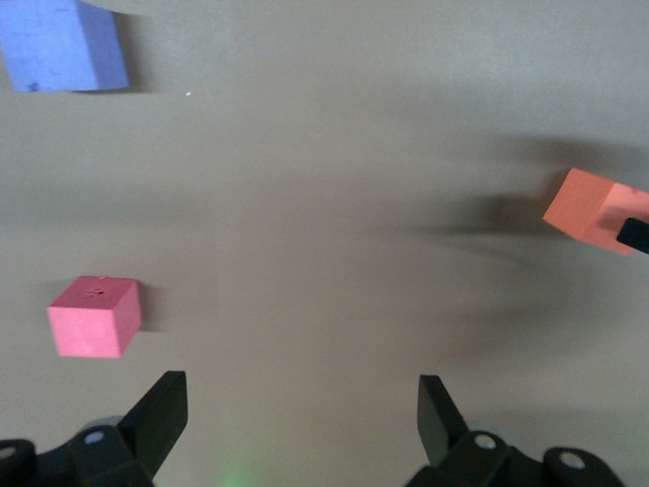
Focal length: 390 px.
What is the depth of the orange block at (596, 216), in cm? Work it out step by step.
Actual size ≈ 6.1 cm
Edges: (587, 243), (609, 179)
Size in pixels = √((609 − 587)² + (243 − 179)²) = 68 px
Distance = focal length × actual size / size in pixels = 390 × 6.1 / 68 = 35.0 cm
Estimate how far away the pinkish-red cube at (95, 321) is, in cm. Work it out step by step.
Actual size ≈ 8.5 cm
Edges: (95, 276), (95, 357)
Size in pixels = 357 − 276 = 81 px
Distance = focal length × actual size / size in pixels = 390 × 8.5 / 81 = 40.9 cm
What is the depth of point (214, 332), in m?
0.461
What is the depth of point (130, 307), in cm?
41.7
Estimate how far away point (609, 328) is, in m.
0.492
